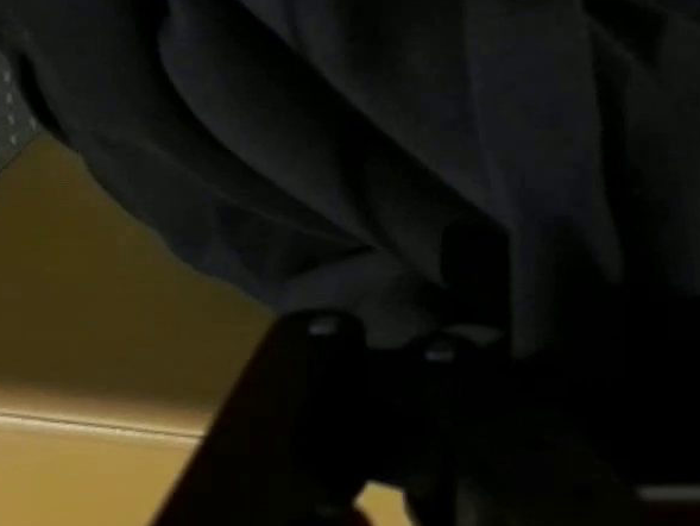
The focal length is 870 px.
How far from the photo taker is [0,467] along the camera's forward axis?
1.438 ft

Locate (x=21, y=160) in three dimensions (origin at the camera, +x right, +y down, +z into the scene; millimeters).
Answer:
(-210, -68, 604)

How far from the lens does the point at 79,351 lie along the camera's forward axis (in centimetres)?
45.2

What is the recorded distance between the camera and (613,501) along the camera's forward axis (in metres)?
0.09

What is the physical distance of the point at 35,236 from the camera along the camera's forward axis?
1.741 feet

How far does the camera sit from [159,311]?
0.48m

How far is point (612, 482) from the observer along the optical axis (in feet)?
0.29

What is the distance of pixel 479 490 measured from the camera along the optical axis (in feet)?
0.32

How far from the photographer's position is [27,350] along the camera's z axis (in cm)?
45.1

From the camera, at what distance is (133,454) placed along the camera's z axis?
422 millimetres

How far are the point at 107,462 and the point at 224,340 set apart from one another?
0.254ft

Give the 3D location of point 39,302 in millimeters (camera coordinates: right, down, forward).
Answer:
(-157, 20, 482)

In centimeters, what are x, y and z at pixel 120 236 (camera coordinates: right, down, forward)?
(-13.1, -1.6, 53.3)
